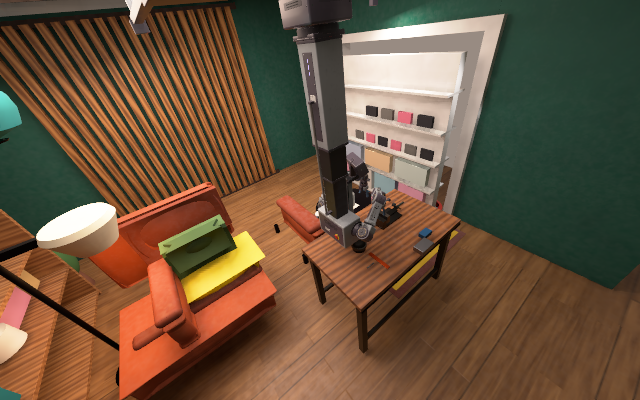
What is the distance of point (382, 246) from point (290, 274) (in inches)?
52.50

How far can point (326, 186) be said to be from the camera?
1500 millimetres

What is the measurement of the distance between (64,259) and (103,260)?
1.089m

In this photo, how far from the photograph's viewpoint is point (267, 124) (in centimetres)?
431.4

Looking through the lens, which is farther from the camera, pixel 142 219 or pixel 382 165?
pixel 382 165

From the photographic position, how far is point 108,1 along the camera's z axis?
2.603 m

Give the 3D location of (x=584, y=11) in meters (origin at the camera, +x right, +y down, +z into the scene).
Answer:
(1.809, -1.290, 1.578)

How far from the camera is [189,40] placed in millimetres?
3089

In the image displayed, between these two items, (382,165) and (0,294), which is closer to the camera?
(0,294)

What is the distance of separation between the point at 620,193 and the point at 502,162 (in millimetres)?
815

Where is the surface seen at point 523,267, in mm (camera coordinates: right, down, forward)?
(2138, 709, 2423)

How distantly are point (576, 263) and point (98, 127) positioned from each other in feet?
18.242

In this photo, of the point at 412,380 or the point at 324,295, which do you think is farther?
the point at 324,295

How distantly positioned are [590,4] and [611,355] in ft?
8.325

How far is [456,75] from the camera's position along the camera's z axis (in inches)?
83.22

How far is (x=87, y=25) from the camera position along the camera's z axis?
99.53 inches

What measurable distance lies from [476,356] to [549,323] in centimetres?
74.6

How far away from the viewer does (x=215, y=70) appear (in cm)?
347.8

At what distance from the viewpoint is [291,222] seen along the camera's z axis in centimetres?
252.6

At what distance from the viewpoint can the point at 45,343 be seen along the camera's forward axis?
1.846 meters

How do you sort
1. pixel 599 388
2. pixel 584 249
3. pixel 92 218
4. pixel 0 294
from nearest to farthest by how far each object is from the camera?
pixel 92 218, pixel 599 388, pixel 0 294, pixel 584 249

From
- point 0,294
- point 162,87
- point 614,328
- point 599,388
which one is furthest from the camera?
point 162,87

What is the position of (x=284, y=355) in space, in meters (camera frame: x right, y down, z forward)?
(-0.316, 1.383, 2.052)
